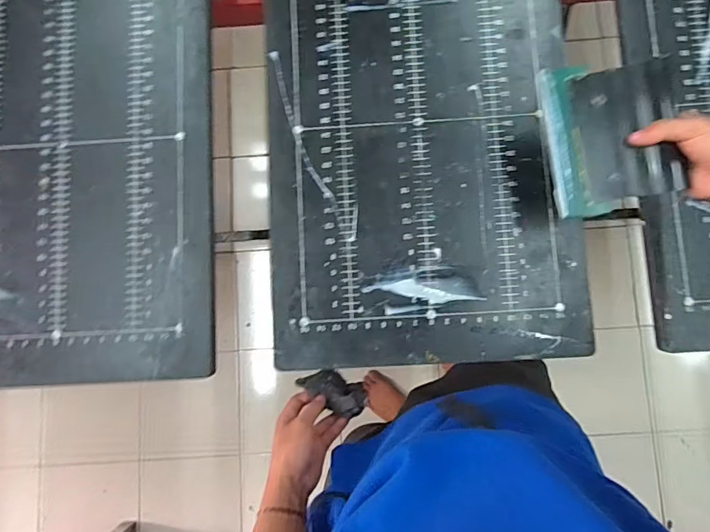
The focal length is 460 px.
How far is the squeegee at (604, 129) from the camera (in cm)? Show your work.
Edges: (572, 69), (593, 218)
True size: about 16.2 cm
Size in the image = sqrt((593 - 572)^2 + (218 - 69)^2) = 150 px
Distance = focal length * true size / size in the image = 460 * 16.2 / 150 = 49.7 cm
